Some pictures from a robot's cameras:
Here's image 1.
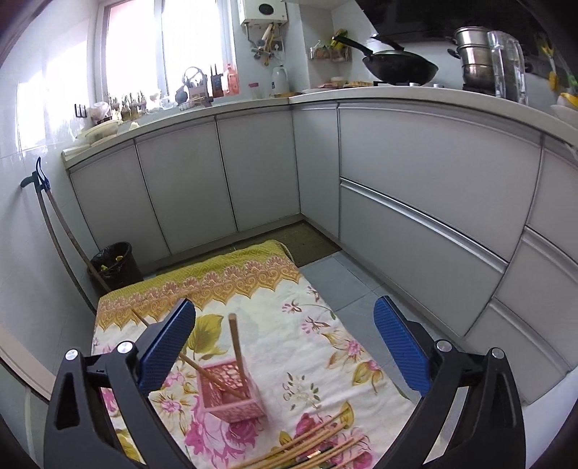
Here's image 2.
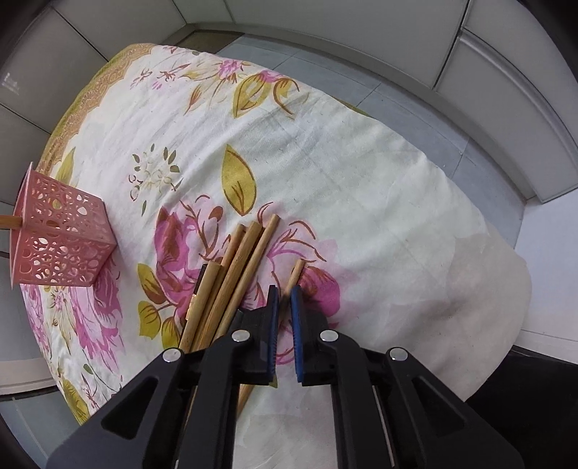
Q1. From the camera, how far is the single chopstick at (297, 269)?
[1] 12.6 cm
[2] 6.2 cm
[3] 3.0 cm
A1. 1

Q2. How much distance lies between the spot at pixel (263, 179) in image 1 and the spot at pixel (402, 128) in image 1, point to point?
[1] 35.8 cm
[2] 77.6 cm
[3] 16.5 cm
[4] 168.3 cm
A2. 2

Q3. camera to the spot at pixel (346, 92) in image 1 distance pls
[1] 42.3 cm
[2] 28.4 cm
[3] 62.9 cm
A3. 3

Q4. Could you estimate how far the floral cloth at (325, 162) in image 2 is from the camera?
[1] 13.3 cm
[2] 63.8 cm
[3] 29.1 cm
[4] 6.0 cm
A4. 1

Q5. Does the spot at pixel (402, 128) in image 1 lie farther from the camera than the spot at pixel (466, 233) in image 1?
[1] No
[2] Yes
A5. 2

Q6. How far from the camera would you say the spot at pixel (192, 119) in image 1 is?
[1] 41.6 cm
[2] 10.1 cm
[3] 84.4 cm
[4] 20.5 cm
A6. 3

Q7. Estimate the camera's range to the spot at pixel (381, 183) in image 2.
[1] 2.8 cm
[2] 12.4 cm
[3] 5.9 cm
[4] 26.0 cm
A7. 2

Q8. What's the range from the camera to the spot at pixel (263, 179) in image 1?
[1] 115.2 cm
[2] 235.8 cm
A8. 1

